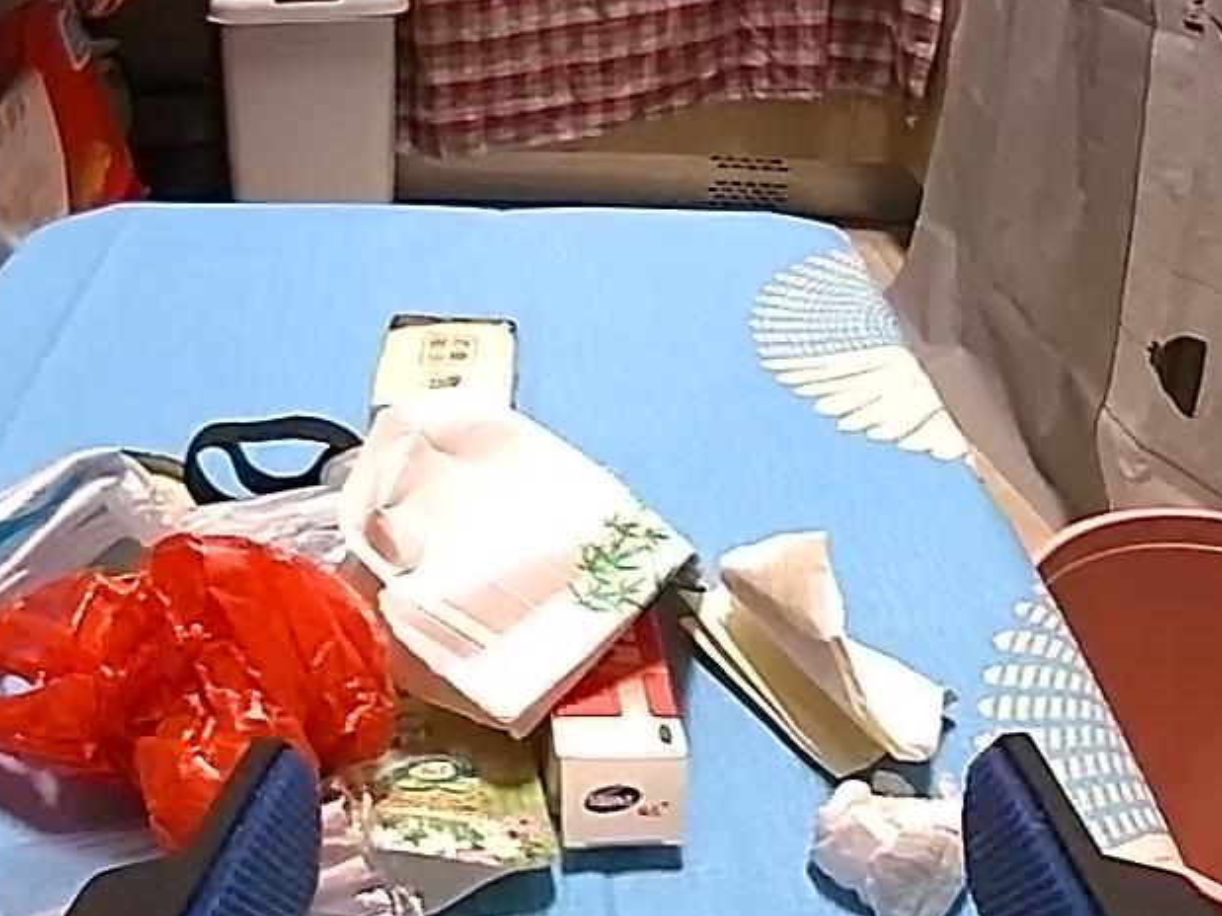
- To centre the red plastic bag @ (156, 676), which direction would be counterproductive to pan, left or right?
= right
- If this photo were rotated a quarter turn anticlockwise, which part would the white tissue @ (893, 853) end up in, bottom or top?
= top
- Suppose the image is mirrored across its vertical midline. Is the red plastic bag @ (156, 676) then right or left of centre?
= right
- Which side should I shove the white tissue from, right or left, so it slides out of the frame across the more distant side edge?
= right
